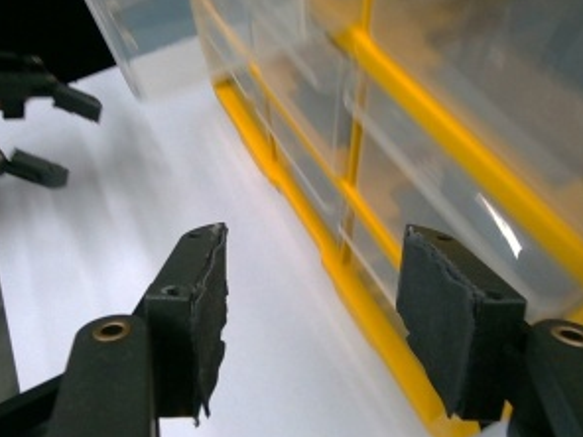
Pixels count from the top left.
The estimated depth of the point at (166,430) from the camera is 0.29 m.
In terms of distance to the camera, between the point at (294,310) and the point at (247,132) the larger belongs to the point at (247,132).
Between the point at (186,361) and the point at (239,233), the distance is 0.31 m.
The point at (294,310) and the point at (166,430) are 0.13 m apart.
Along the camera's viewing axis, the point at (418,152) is 0.16 m out.
